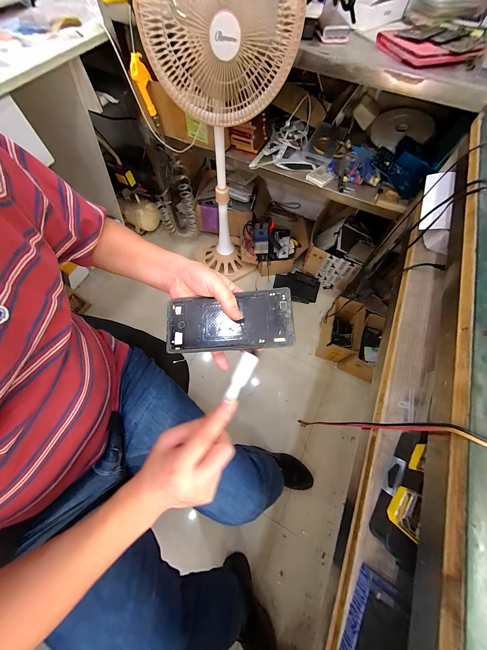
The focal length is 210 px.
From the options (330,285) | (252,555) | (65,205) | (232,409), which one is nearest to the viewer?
(232,409)

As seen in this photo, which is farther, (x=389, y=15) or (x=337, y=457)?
(x=337, y=457)

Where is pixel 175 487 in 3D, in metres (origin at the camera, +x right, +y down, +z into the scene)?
(-0.067, 0.160, 0.210)

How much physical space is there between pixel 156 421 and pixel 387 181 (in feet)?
3.148

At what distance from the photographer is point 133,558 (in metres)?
0.392

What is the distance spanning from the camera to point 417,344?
0.403 m

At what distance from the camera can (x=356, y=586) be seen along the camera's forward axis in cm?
25.7

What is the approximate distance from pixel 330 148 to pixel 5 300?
944 mm

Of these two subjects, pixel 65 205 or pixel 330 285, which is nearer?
pixel 65 205

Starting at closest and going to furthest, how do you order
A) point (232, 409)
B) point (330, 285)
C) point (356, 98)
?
point (232, 409)
point (356, 98)
point (330, 285)

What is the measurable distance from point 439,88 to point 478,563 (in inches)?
30.47

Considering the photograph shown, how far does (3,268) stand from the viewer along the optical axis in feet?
0.674

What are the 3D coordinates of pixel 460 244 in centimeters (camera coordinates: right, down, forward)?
(32.8, -12.1, 32.2)

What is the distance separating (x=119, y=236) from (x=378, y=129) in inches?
41.50

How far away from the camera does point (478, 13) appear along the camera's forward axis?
1.815 ft

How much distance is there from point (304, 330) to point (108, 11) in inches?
47.08

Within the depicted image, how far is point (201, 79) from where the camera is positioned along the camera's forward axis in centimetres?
49.2

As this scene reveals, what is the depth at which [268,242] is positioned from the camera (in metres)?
1.108

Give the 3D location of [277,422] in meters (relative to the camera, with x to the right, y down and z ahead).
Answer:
(0.142, 0.406, 0.885)

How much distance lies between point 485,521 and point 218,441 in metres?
0.238

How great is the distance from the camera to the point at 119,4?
54.5 cm

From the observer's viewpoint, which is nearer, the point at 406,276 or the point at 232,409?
the point at 232,409

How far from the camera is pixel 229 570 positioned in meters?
0.635
